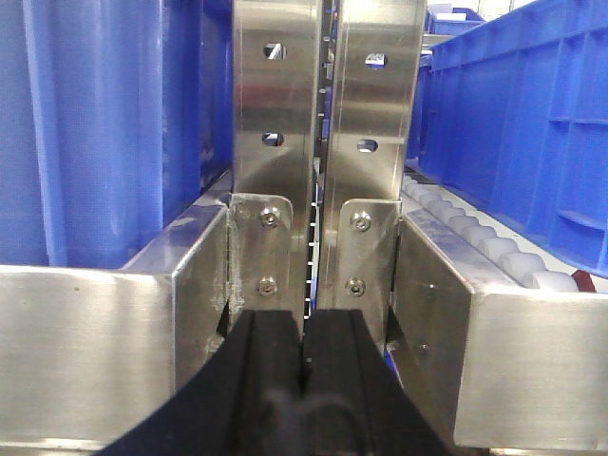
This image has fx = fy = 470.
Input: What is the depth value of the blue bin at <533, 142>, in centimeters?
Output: It's roughly 32.5 centimeters from the lens.
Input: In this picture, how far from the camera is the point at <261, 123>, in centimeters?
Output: Estimated at 26.3 centimeters.
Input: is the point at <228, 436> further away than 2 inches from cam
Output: yes
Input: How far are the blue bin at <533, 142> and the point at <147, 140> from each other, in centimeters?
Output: That's roughly 25.4 centimeters.
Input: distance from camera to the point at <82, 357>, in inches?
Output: Roughly 6.6 inches from the viewpoint.
